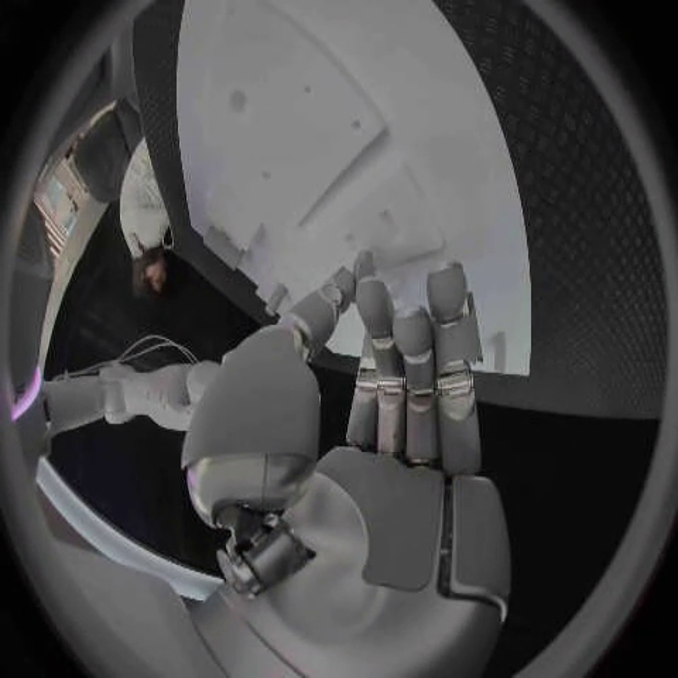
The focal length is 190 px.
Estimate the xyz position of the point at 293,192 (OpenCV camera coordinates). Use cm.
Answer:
(-3.8, -9.2, 13.0)

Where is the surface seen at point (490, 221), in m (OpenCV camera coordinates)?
(0.086, -0.056, 0.084)

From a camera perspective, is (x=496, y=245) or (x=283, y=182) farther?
(x=283, y=182)

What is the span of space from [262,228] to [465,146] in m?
0.20

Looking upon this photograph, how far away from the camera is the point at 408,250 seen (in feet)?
0.41

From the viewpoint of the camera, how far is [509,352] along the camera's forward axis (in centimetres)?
15.1

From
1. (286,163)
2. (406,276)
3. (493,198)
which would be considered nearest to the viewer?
(493,198)

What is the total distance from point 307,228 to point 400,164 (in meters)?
0.10

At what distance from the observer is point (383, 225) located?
0.12 m

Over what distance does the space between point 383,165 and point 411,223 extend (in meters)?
0.03

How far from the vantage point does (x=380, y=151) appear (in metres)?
0.09

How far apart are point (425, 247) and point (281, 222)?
0.13 metres

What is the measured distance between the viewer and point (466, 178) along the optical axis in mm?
76

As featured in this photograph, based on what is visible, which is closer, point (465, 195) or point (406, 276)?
point (465, 195)

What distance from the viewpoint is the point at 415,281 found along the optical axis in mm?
150

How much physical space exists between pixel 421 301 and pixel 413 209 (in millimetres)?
75

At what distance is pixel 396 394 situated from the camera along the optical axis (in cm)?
9.8

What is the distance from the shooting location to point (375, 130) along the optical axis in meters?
0.07

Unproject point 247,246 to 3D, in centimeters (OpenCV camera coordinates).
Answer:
(-11.1, -8.9, 20.1)

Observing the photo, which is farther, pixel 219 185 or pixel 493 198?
pixel 219 185

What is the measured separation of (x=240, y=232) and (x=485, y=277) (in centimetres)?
24.8

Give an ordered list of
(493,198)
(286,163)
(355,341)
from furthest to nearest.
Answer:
(355,341)
(286,163)
(493,198)

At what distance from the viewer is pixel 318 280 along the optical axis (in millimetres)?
218
